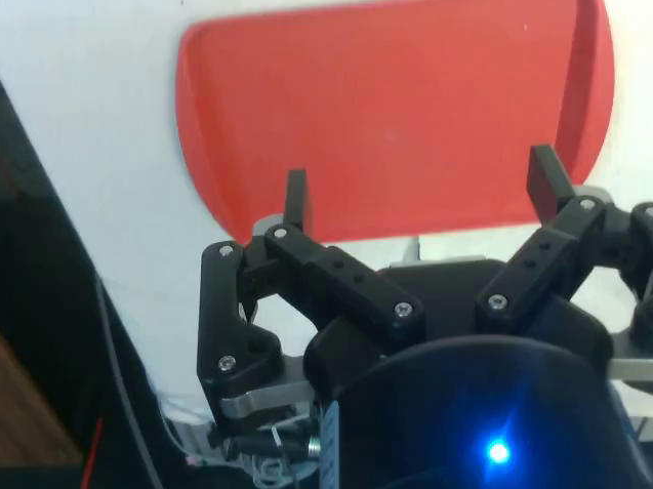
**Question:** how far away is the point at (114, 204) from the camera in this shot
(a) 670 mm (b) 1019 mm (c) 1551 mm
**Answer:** (a)

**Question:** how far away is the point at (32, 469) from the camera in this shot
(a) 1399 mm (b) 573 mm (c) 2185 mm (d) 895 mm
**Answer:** (a)

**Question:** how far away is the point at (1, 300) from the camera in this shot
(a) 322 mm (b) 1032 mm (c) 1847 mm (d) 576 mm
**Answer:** (c)

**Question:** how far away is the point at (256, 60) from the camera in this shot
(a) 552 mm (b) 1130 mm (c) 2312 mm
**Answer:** (a)

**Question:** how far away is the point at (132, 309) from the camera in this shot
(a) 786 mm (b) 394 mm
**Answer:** (a)

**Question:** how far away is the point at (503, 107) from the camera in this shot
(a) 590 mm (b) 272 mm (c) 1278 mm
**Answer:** (a)

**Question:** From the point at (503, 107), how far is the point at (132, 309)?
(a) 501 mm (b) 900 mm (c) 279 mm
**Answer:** (a)

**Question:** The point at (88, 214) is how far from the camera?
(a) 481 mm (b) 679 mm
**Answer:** (b)

